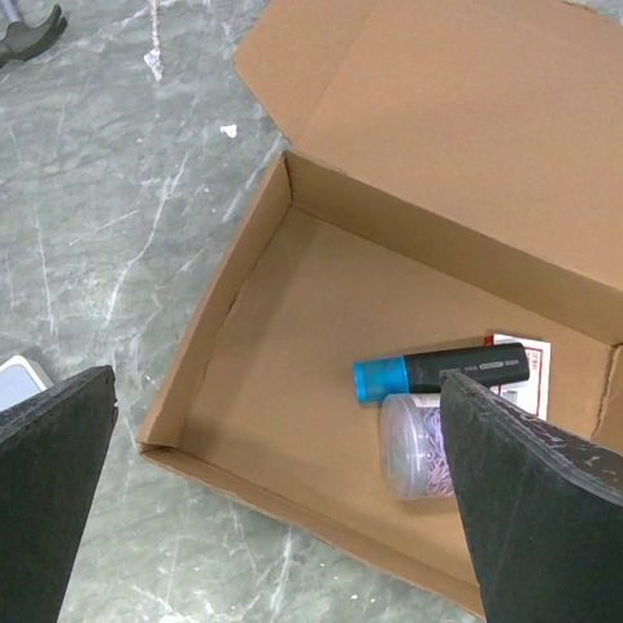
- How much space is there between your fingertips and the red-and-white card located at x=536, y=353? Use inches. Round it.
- about 10 inches
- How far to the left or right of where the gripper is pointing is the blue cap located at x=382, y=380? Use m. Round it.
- right: 0.06 meters
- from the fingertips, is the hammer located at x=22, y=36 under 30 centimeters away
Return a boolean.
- false
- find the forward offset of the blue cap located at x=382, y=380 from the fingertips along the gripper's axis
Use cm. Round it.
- about 10 centimeters
